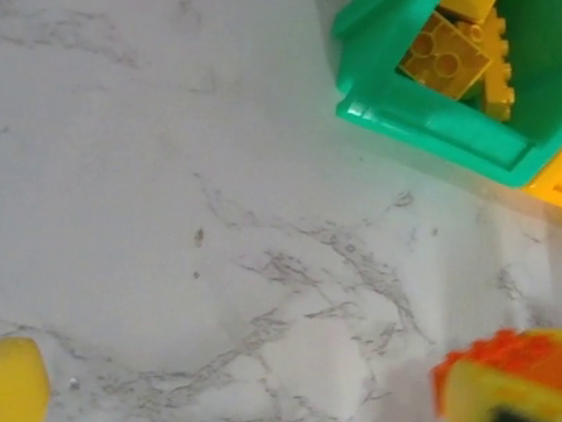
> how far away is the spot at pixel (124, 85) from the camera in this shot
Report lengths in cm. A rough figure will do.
It's 23 cm away.
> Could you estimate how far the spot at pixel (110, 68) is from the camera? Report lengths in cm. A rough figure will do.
Roughly 22 cm from the viewpoint.
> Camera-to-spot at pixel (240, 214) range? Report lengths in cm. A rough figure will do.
That's 24 cm.
